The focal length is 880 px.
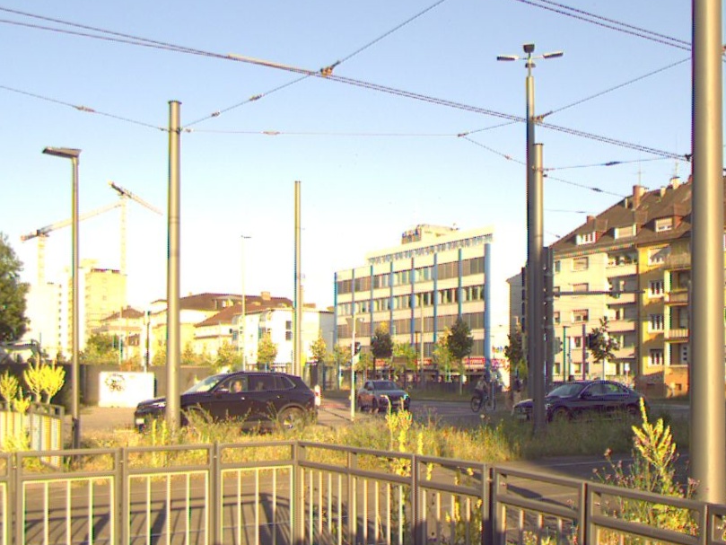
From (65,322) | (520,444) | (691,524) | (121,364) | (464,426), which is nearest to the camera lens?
(691,524)

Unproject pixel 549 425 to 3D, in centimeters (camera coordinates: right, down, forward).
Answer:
(410, 324, 1919)

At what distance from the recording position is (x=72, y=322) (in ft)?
43.0

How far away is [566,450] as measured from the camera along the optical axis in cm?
1567

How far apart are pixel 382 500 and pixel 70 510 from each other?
15.4 ft

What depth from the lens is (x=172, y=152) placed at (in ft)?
55.9

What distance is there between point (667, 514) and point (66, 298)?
9539mm

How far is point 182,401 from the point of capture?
16.4 meters

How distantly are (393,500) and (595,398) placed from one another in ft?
60.9

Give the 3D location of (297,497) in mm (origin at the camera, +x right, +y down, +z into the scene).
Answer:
(-451, 1482, 5935)

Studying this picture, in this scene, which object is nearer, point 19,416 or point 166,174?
point 19,416

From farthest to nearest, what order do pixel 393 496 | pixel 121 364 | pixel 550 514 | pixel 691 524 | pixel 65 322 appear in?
pixel 121 364, pixel 65 322, pixel 550 514, pixel 691 524, pixel 393 496

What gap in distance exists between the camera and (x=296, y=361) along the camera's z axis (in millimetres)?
47084

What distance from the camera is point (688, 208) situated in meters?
7.10

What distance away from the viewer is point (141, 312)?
2662 cm

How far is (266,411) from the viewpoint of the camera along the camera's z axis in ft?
63.6

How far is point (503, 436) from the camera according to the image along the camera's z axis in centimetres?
1773

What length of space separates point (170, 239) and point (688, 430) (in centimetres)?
1183

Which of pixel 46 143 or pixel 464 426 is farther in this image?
pixel 464 426

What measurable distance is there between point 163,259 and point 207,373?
3372 centimetres

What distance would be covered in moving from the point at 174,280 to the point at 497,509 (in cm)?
940

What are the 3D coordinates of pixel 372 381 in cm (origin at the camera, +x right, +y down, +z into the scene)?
(50, 557, 4635)

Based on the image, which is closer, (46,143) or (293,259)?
(46,143)
